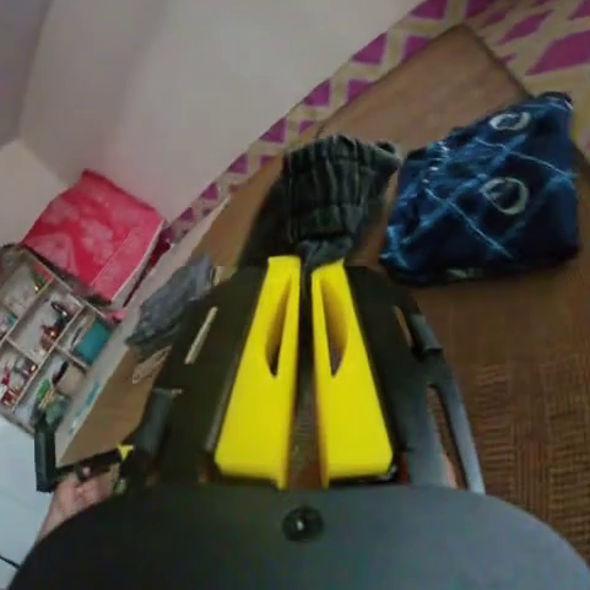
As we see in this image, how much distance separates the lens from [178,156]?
2528 millimetres

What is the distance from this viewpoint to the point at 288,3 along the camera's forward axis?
1.447m

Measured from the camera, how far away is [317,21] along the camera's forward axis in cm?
149.9

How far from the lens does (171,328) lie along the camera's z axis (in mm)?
1036

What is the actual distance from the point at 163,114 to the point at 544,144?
2.572 metres

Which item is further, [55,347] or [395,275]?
[55,347]

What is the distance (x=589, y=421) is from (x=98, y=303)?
3385mm

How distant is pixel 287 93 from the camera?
1.893m

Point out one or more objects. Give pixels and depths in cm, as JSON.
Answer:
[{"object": "folded navy garment", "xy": [487, 191], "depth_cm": 37.8}]

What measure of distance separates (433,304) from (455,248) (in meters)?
0.076

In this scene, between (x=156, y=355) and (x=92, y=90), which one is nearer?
(x=156, y=355)

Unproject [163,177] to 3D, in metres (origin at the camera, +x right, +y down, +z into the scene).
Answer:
(-1.136, -0.983, 2.754)

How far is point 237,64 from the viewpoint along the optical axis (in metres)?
1.815

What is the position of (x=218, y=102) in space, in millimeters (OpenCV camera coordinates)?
(-521, -1264, 2060)

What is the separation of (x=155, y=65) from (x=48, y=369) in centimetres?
266.1

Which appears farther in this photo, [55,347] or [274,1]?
[55,347]

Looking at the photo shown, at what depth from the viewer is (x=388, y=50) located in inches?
59.51

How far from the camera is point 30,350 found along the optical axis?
259.5 centimetres
